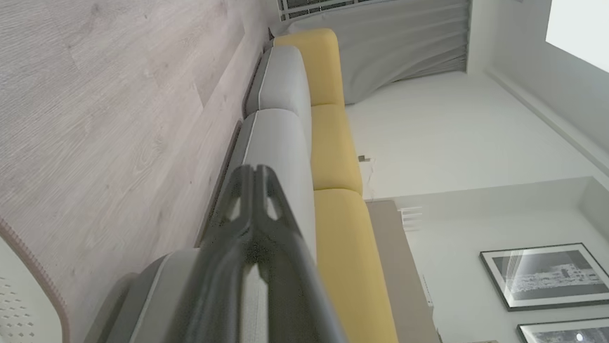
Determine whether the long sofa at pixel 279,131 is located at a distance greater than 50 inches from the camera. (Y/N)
Y.

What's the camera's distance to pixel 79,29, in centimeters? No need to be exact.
67

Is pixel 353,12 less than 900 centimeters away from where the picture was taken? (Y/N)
Y.

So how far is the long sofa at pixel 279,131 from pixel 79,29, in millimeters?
1089

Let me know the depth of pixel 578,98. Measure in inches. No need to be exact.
120

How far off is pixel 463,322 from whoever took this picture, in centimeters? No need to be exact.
216

